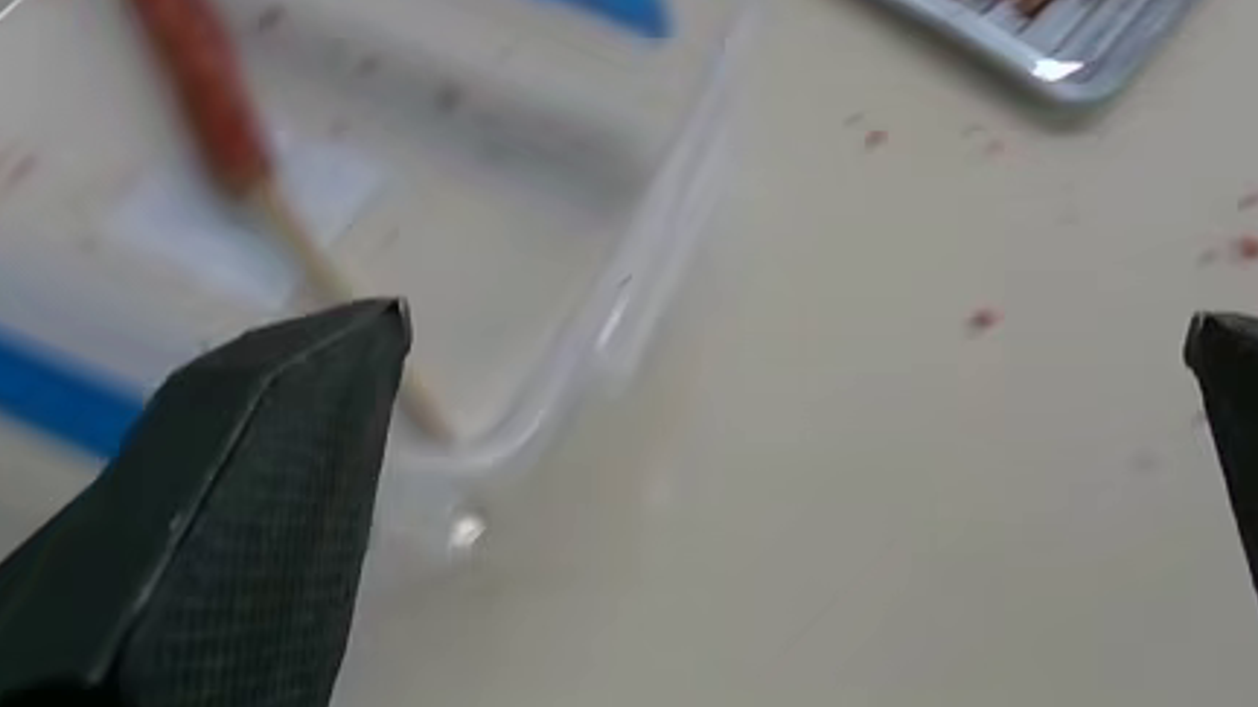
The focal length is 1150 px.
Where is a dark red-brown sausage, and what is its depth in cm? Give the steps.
Pixel: (190, 45)
Opposite edges: (165, 73), (231, 42)
Size in the image = sqrt((231 - 165)**2 + (73 - 42)**2) = 73 px
True size ~ 1.8 cm
Depth = focal length * true size / size in the image = 1150 * 1.8 / 73 = 28.4 cm
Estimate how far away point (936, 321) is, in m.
0.272
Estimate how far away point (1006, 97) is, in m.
0.314
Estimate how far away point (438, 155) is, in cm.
28.2
